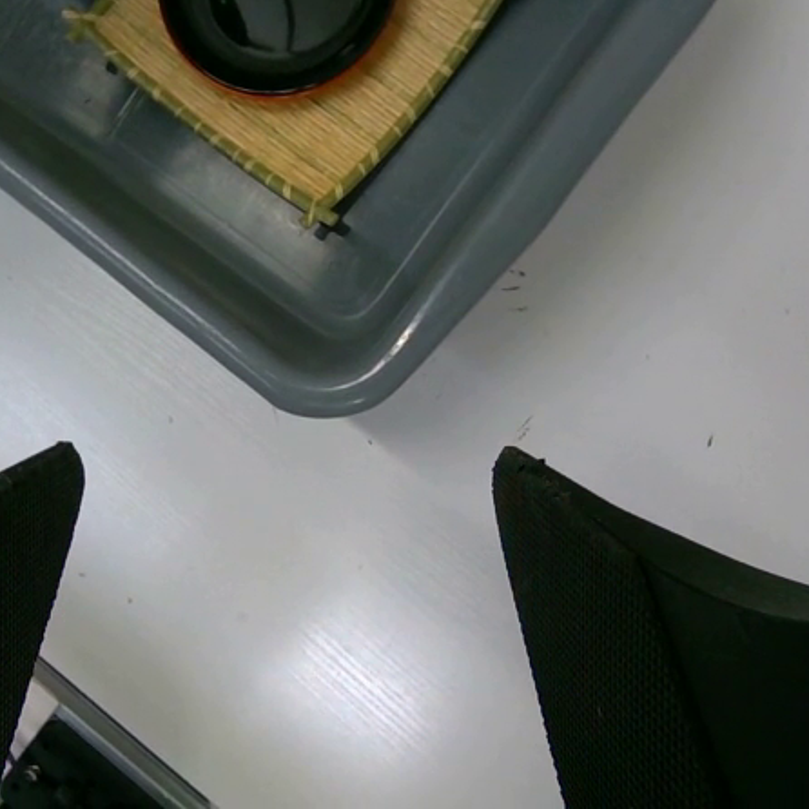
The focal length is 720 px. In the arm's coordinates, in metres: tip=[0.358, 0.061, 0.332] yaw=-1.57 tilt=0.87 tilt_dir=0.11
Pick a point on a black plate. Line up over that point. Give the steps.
Black plate: pixel (271, 15)
Where the gripper would land: (351, 407)
Gap right in the picture ≈ -0.062 m
Gap up in the picture ≈ 0.238 m
Picture right, in the arm's axes = (cos(yaw), sin(yaw)) = (cos(-1.57), sin(-1.57)) = (0.001, -1.000)
Picture up, in the arm's axes = (-sin(yaw), cos(yaw)) = (1.000, 0.001)
Move = gap right × picture right + gap up × picture up = -0.062 × (0.001, -1.000) + 0.238 × (1.000, 0.001) = (0.238, 0.062) m
New position = tip + move = (0.358, 0.061) + (0.238, 0.062) = (0.596, 0.123) m
Length of the move = √(0.238² + 0.062²) = 0.246 m
Already lined up (within 0.02 m)? 0.246 ≥ 0.02, so no
